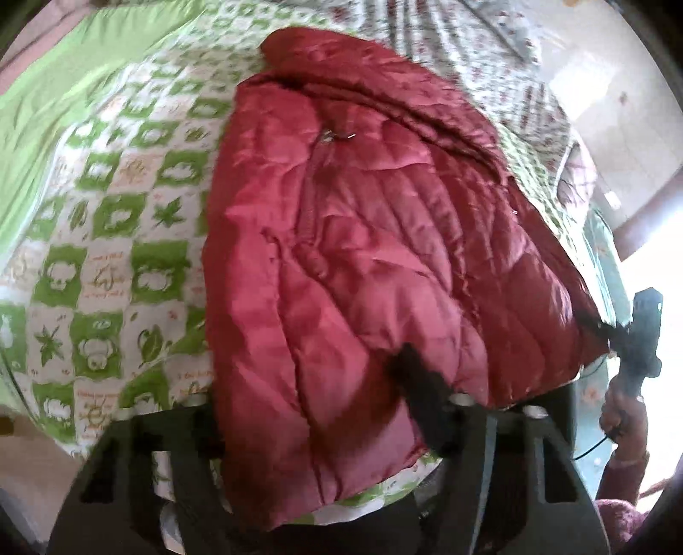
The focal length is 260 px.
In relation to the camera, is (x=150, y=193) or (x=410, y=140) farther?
(x=410, y=140)

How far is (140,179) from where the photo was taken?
15.6 centimetres

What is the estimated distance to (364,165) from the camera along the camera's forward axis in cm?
21.4

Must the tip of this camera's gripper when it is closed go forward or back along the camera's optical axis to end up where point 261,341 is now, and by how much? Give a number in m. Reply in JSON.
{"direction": "back", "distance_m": 0.031}

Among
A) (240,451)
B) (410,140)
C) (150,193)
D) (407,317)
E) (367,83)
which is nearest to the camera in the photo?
(240,451)

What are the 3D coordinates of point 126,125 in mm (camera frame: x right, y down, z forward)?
(-194, -147, 163)

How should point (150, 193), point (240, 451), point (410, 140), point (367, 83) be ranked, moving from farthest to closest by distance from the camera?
1. point (410, 140)
2. point (367, 83)
3. point (150, 193)
4. point (240, 451)

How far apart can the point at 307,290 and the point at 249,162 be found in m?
0.09

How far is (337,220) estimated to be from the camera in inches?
6.66

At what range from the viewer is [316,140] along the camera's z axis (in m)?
0.21

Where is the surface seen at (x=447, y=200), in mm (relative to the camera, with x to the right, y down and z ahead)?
(128, -86, 256)

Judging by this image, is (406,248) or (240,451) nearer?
(240,451)

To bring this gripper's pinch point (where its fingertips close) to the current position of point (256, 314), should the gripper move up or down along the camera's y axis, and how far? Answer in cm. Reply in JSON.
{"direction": "up", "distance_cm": 2.0}

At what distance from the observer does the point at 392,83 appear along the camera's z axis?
255 mm

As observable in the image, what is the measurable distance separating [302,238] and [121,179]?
0.517 ft

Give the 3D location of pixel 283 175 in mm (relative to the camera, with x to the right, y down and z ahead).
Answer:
(-29, -67, 160)

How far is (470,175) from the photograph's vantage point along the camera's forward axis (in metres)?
0.30

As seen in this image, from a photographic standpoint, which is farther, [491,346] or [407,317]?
[491,346]

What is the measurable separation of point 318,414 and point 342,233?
0.11 meters

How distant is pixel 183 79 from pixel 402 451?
40.8 centimetres

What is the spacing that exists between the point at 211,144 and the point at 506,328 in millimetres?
324

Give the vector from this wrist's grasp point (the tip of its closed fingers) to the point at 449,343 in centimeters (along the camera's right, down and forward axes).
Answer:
(7.6, 0.5, 1.8)

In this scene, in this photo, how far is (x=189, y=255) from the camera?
0.16 m

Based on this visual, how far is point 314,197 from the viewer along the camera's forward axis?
173 mm

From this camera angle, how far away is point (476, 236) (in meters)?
0.25

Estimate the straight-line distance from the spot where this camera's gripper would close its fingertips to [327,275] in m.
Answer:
0.04

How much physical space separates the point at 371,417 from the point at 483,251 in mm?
223
